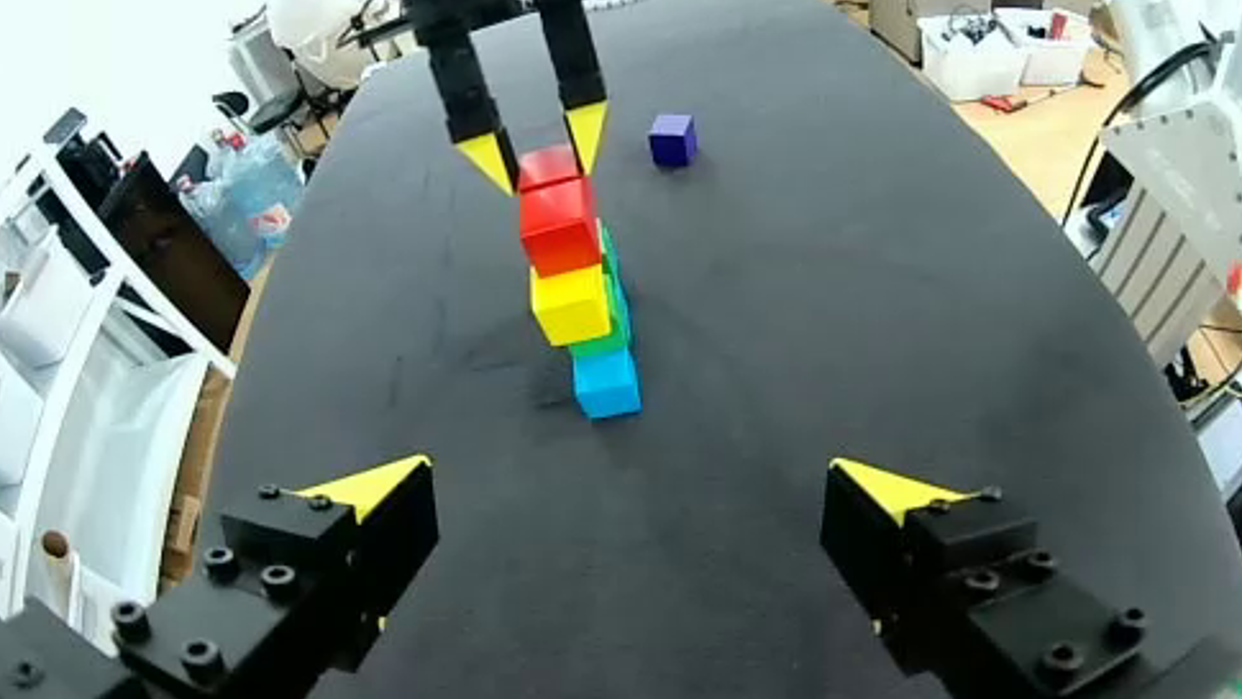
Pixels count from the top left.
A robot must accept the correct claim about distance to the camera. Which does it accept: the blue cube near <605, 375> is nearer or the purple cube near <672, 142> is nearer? The blue cube is nearer.
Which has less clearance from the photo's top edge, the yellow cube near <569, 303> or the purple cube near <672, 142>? The purple cube.
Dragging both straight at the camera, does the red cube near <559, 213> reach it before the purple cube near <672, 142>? Yes.
